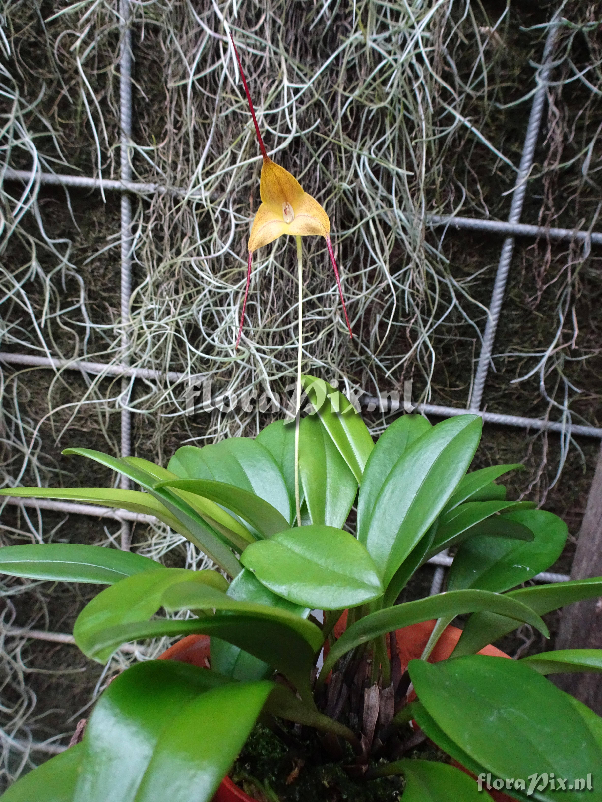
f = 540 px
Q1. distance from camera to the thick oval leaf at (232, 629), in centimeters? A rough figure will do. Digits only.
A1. 19

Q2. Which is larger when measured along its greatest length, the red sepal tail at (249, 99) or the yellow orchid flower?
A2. yellow orchid flower

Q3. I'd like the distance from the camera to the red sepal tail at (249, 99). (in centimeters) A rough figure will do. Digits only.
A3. 21

